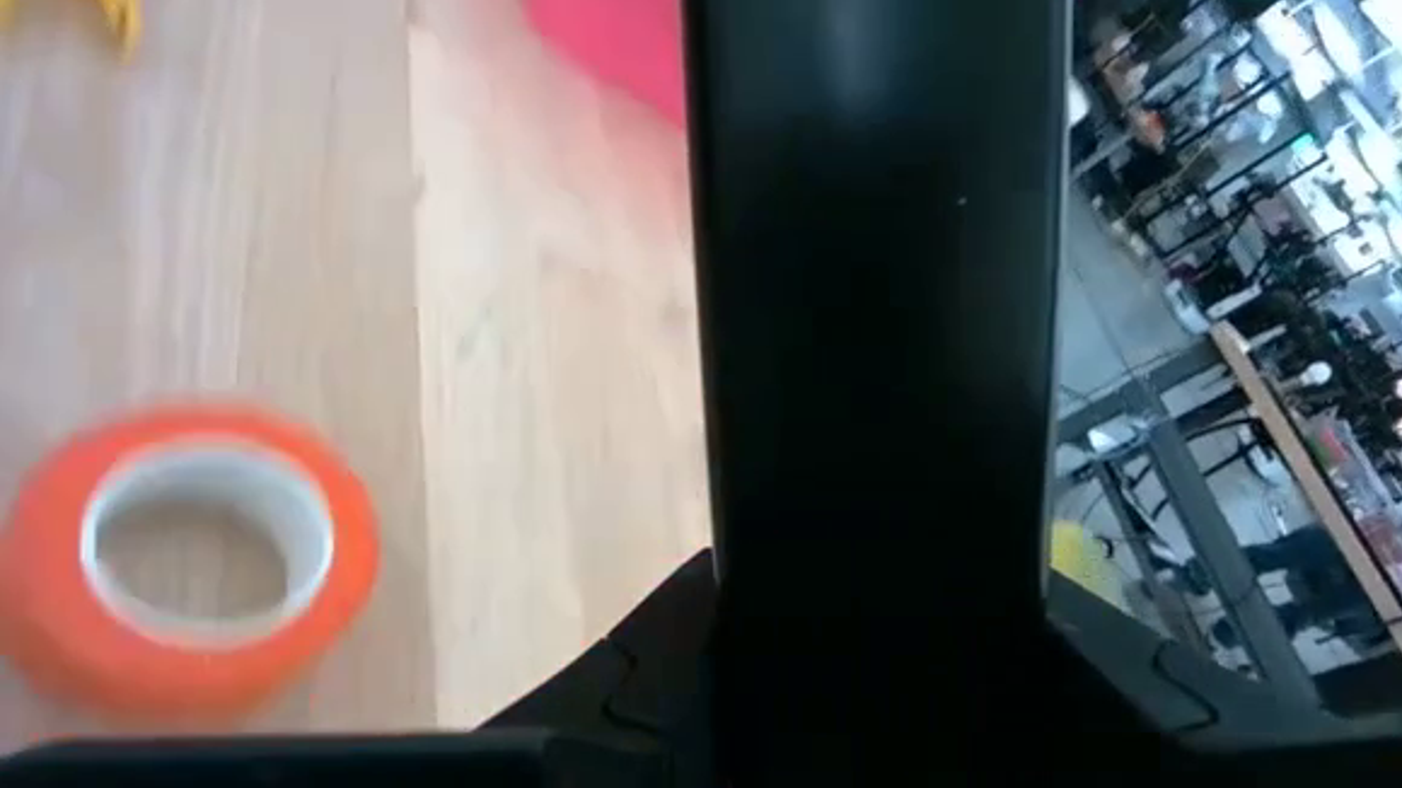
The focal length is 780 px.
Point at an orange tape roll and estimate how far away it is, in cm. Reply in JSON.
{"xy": [126, 658], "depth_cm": 13.8}
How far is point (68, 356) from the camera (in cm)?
17.6
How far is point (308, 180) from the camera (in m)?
0.246
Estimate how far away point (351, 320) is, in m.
0.232
